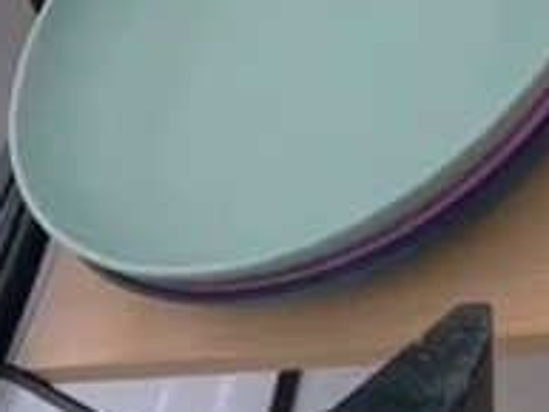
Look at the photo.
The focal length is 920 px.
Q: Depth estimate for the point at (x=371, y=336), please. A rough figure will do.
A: 25 centimeters
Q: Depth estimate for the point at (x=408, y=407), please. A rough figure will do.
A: 8 centimeters
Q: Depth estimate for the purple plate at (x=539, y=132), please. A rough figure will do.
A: 23 centimeters
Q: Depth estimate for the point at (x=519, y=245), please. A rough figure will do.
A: 24 centimeters
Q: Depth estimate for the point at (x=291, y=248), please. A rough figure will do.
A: 23 centimeters
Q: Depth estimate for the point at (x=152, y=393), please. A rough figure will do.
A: 50 centimeters
